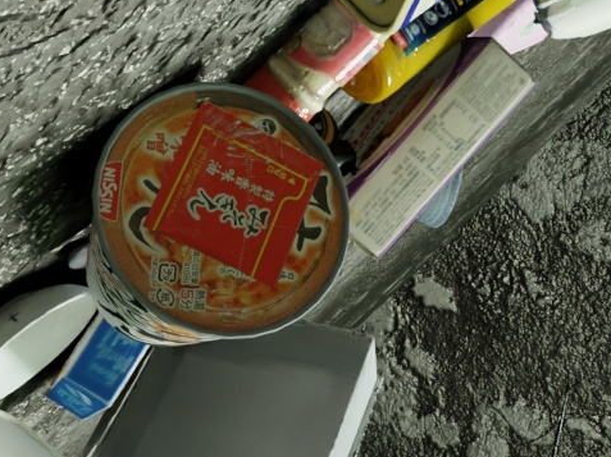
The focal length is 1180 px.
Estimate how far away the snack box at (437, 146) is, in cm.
74.8
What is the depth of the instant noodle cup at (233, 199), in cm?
59.4
